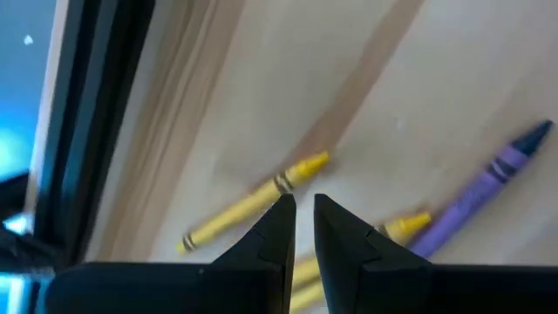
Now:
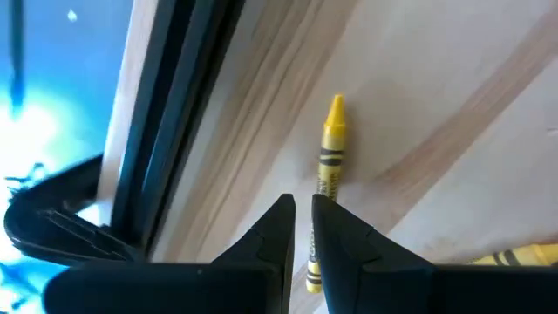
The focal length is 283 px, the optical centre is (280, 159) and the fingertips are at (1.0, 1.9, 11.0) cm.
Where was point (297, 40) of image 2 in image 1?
[196, 52]
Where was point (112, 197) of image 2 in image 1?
[36, 204]
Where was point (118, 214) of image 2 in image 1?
[40, 221]
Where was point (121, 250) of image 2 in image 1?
[45, 256]
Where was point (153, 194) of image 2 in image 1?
[75, 197]
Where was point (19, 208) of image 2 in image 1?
out of view
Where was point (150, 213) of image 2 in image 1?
[73, 216]
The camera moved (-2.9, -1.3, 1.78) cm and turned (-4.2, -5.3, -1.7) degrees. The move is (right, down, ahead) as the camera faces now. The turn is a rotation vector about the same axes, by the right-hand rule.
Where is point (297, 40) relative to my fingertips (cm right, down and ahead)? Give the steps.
In image 1: (196, 52)
Lens distortion: small
Corrected for the turn = (196, 52) rotated by (4.2, 5.3, 1.7) degrees = (225, 28)
Parallax in x = 225 - 297 = -72 px
Pixels from centre = 225 - 280 = -55 px
Depth = (focal length * move right - pixels from centre * move ahead) / parallax = (283 * (-2.9) - (-55) * 1.78) / (-72) = (-820.7 - (-97.9)) / (-72) = -722.8 / (-72) = 10.0 cm
Right of the camera = (x - centre x) * depth / focal length = (297 - 280) * 10.0 / 283 = 0.6 cm
Down from the camera = (y - centre y) * depth / focal length = (40 - 159) * 10.0 / 283 = -4.2 cm
Offset = (right, down, depth) - fingertips = (0.6, -4.2, 10.0) - (1.0, 1.9, 11.0) = (-0.4, -6.1, -1.0) cm
Is that point where the fingertips would close? no
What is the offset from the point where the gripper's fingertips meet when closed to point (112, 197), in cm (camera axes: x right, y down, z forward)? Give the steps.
In image 1: (36, 204)
Lens distortion: small
Corrected for the turn = (36, 204) rotated by (4.2, 5.3, 1.7) degrees = (79, 174)
Parallax in x = 79 - 112 = -33 px
Pixels from centre = 79 - 280 = -201 px
Depth = (focal length * move right - pixels from centre * move ahead) / parallax = (283 * (-2.9) - (-201) * 1.78) / (-33) = (-820.7 - (-357.78)) / (-33) = -462.92 / (-33) = 14.0 cm
Right of the camera = (x - centre x) * depth / focal length = (112 - 280) * 14.0 / 283 = -8.3 cm
Down from the camera = (y - centre y) * depth / focal length = (197 - 159) * 14.0 / 283 = 1.9 cm
Offset = (right, down, depth) - fingertips = (-8.3, 1.9, 14.0) - (1.0, 1.9, 11.0) = (-9.3, 0.0, 3.0) cm
Is that point where the fingertips would close? no
